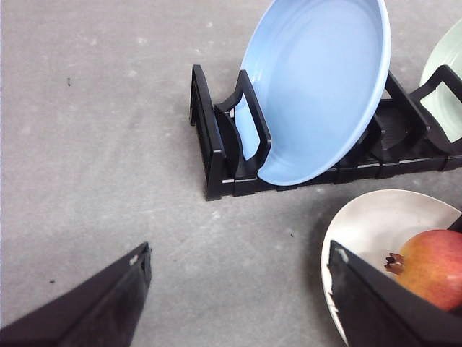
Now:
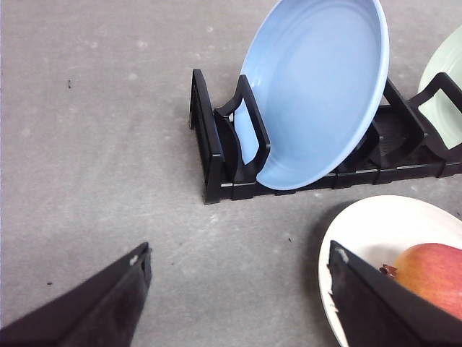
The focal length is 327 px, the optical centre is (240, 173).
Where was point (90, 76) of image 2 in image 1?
[90, 74]
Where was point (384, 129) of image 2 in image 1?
[386, 123]
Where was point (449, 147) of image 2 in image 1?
[451, 141]
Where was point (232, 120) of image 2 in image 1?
[232, 116]
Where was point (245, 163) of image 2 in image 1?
[246, 158]
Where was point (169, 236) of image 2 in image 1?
[171, 233]
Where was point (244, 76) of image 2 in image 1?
[244, 71]
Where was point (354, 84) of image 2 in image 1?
[355, 77]
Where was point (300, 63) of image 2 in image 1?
[301, 57]
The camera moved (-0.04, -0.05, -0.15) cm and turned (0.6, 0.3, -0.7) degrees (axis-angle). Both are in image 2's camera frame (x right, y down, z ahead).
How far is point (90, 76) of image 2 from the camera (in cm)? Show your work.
In image 1: (90, 74)
Lens distortion: small
With the camera's turn undone = (90, 74) rotated by (-0.6, -0.3, 0.7) degrees = (90, 76)
Parallax in x = 90 - 90 = 0 px, too small to triangulate
Estimated depth ≈ 43.1 cm
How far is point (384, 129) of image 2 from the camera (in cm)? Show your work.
In image 1: (386, 123)
Lens distortion: small
With the camera's turn undone = (386, 123) rotated by (-0.6, -0.3, 0.7) degrees = (384, 128)
Parallax in y = 128 - 129 = -1 px, too small to triangulate
Estimated depth ≈ 43.5 cm
